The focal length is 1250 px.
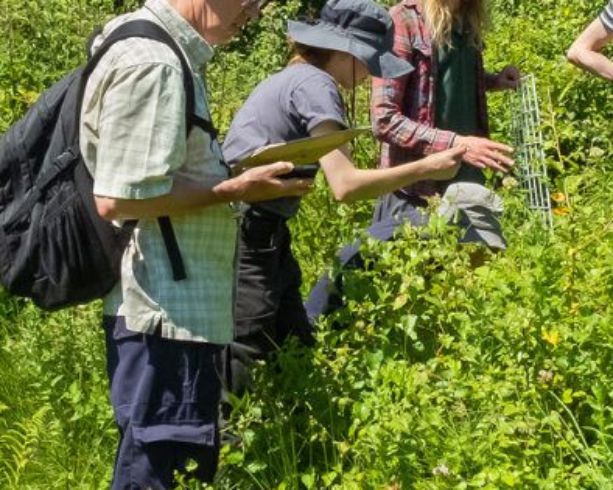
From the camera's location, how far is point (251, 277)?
3.95m

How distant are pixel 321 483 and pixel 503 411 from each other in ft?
2.57

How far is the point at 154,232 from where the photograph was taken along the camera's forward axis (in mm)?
3138

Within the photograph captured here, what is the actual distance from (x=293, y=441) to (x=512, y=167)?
51.2 inches

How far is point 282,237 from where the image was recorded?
13.1 feet

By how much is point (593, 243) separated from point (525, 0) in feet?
16.6

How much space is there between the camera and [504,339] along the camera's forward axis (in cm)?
335

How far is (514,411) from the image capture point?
308 cm

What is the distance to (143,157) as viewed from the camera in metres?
2.97

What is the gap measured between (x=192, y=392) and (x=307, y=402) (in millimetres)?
750

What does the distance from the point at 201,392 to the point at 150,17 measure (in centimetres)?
95

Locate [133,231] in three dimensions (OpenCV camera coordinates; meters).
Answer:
(-0.43, -0.03, 3.16)

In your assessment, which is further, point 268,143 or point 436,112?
point 436,112

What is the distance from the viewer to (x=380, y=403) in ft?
11.1

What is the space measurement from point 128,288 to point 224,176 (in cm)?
39

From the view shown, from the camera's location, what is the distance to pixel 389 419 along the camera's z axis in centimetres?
322

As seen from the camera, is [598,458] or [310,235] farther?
[310,235]

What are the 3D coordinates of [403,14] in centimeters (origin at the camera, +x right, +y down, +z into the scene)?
(37, -86, 472)

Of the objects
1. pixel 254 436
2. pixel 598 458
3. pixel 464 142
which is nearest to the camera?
pixel 598 458

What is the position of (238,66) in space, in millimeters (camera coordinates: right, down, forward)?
(-411, -1092, 7736)

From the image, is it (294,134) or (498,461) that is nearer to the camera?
(498,461)

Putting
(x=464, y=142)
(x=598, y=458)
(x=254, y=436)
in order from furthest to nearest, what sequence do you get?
(x=464, y=142), (x=254, y=436), (x=598, y=458)

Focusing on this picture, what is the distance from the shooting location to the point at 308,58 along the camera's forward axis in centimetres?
412
